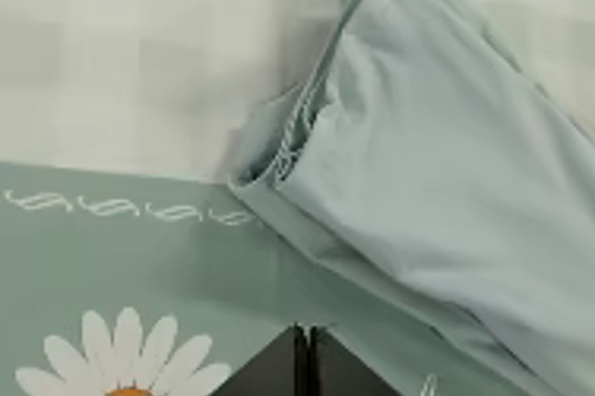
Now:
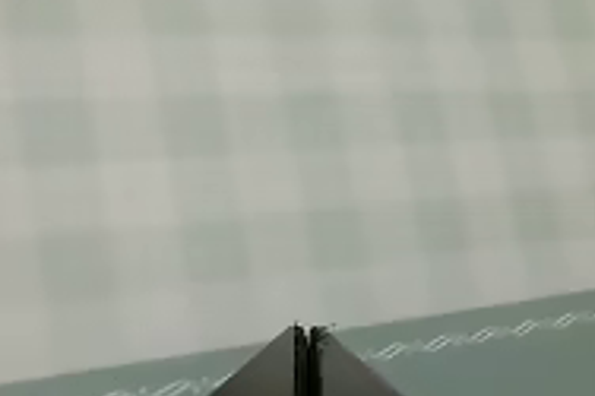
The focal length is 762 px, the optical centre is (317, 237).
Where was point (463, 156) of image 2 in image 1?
[534, 68]
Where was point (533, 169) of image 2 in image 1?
out of view
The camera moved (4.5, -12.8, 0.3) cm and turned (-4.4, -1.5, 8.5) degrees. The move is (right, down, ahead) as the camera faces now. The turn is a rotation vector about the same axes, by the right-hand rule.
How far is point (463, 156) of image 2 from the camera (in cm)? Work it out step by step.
Same point in image 1: (534, 68)
Lens distortion: small
Corrected for the turn = (534, 68) rotated by (4.4, 1.5, -8.5) degrees = (528, -29)
Disparity in y = -29 - 156 = -185 px
Pixels from centre = -29 - 237 = -266 px
Depth = (focal length · move down - pixels from centre · move ahead) / disparity = (762 · (-12.8) - (-266) · 0.3) / (-185) = (-9753.6 - (-79.8)) / (-185) = -9673.8 / (-185) = 52.3 cm
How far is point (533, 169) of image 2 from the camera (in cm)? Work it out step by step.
Same point in image 1: out of view, so can't triangulate
Estimated depth ≈ 54.0 cm
